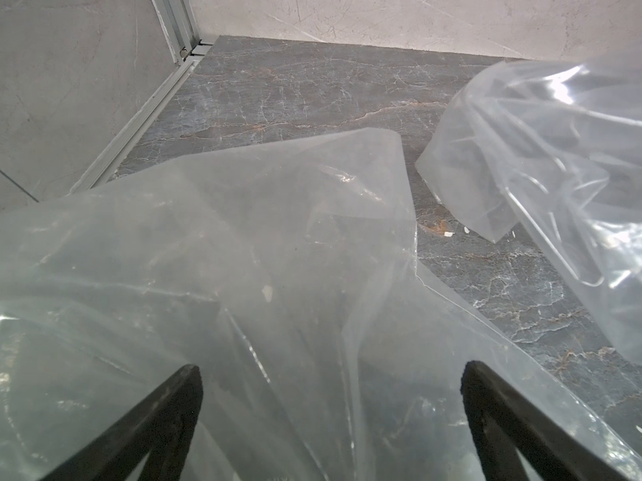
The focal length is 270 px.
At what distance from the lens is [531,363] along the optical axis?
145 millimetres

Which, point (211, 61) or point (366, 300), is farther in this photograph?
point (211, 61)

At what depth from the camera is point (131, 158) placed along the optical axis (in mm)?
234

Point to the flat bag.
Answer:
[197,249]

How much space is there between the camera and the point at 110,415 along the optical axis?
5.44 inches

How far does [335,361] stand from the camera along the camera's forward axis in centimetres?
14.8

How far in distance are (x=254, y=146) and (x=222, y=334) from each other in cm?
15.4

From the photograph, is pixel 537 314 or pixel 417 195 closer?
pixel 537 314

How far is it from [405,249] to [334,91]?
0.632ft

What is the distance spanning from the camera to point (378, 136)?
245 millimetres

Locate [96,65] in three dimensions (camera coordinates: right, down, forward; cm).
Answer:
(-23.9, -17.6, 29.1)

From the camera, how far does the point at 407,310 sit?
0.161 m

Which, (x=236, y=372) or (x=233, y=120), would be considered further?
(x=233, y=120)

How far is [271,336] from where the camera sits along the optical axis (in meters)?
0.152

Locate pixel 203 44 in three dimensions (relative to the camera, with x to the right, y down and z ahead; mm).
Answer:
(-173, -272, 395)

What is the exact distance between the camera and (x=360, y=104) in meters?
0.272

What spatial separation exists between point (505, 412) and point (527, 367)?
95 mm

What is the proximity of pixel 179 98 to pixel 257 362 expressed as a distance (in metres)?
0.267
